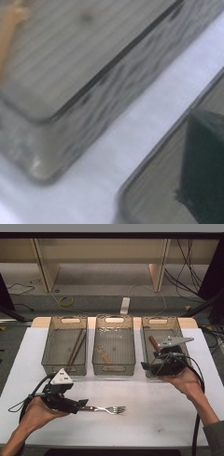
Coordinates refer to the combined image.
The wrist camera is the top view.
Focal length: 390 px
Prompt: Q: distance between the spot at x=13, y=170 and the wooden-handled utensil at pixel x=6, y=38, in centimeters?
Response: 10.3

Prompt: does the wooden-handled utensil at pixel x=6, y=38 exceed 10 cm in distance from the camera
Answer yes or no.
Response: yes

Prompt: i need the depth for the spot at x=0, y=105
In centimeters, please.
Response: 18.0

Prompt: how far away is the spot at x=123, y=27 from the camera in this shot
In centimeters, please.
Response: 31.3

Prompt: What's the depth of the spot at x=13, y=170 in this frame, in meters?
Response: 0.238

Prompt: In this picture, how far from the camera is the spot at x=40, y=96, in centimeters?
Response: 26.8

